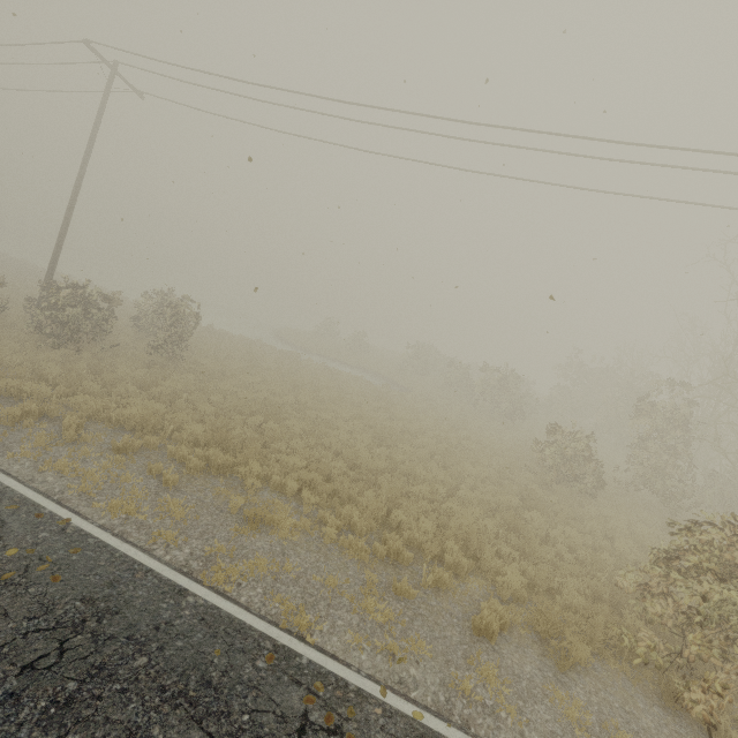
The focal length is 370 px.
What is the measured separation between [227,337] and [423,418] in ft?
49.1

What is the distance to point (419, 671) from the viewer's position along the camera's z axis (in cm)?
536

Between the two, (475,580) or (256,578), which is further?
(475,580)

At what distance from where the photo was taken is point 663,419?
14.6 m

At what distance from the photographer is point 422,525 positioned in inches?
345

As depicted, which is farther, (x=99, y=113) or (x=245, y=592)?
(x=99, y=113)

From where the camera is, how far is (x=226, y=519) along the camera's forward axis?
7484 millimetres

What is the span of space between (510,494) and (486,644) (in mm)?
6700

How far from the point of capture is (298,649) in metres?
5.03

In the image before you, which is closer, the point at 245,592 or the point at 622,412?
the point at 245,592

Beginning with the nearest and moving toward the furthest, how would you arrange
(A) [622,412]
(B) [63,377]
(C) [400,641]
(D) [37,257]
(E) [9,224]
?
(C) [400,641], (B) [63,377], (A) [622,412], (D) [37,257], (E) [9,224]

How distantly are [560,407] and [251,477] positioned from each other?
26119mm

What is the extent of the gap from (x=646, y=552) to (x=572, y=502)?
264cm

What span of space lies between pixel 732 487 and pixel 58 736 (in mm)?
19196

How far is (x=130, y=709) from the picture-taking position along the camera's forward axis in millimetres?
3816

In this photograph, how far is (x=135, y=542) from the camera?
20.4 ft

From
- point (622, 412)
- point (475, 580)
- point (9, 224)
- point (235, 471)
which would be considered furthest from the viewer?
point (9, 224)

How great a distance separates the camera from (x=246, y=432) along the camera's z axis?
11602 millimetres

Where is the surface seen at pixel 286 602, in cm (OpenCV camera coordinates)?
(-129, 367, 579)

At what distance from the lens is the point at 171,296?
20453 millimetres

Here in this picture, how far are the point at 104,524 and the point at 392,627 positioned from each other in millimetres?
5214
